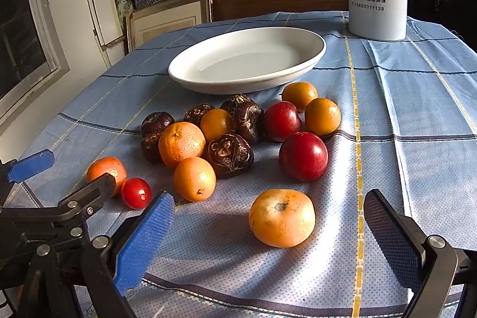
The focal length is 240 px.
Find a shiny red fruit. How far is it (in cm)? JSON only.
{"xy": [303, 154], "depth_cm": 18.0}
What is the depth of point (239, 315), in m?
0.108
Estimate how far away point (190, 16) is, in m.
1.221
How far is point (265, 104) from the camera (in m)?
0.291
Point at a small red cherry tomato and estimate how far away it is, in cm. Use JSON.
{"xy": [134, 190], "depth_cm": 17.5}
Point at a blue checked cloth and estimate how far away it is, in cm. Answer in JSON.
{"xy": [451, 145], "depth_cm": 19.1}
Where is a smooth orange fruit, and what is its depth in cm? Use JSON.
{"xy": [194, 175], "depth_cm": 17.4}
